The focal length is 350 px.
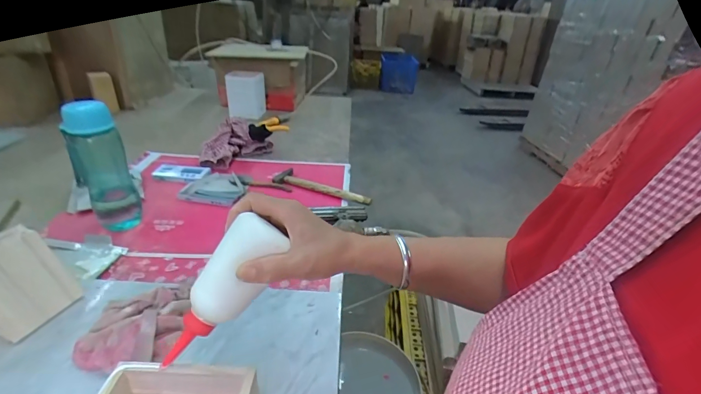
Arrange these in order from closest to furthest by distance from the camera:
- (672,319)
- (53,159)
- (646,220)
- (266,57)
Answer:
(672,319) < (646,220) < (53,159) < (266,57)

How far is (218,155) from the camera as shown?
903 mm

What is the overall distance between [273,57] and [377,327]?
1.178 meters

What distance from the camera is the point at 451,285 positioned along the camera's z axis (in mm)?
370

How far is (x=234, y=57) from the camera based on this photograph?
4.231ft

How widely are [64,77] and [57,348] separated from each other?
1.236m

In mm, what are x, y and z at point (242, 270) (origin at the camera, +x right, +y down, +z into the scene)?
(-95, 65, 309)

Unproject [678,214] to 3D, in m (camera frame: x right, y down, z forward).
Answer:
(0.157, 0.008, 0.167)

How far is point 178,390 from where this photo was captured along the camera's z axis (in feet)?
1.086

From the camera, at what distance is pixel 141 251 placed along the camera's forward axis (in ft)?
2.027

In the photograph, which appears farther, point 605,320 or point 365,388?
point 365,388

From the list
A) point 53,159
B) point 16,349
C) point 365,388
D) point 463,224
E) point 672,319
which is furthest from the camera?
point 463,224

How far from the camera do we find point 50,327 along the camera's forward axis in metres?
0.446

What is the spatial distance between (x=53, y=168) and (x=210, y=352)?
104.1 cm

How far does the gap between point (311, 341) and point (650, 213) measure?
0.388 metres

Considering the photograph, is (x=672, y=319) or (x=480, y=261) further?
(x=480, y=261)

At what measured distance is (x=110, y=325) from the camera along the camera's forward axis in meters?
0.438

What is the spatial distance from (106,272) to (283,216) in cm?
42.3

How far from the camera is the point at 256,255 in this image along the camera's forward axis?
316 millimetres

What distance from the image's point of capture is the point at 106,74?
117.6 cm

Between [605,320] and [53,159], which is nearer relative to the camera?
[605,320]

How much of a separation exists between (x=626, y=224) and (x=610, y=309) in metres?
0.054

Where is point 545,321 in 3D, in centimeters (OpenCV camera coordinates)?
(10.7, 6.8, 19.2)
